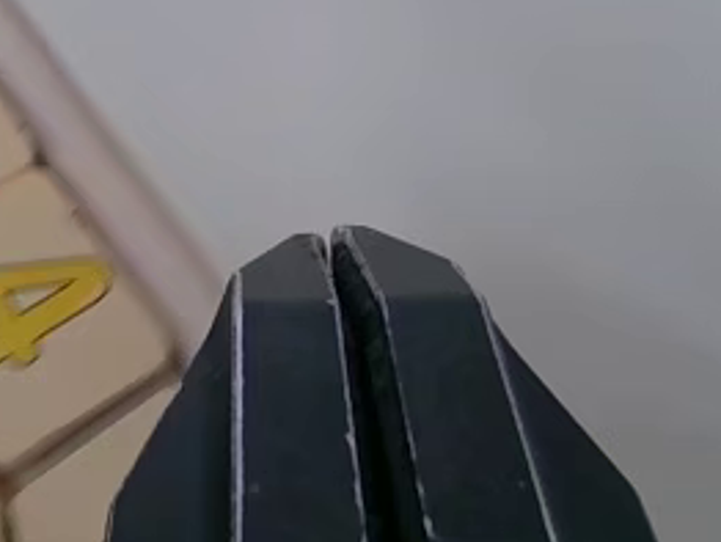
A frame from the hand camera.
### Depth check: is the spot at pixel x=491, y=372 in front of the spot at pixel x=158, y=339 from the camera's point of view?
Yes.

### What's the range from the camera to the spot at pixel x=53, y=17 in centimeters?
Around 16.1 centimeters.

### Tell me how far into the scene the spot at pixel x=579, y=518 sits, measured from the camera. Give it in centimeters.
Around 6.6 centimeters.

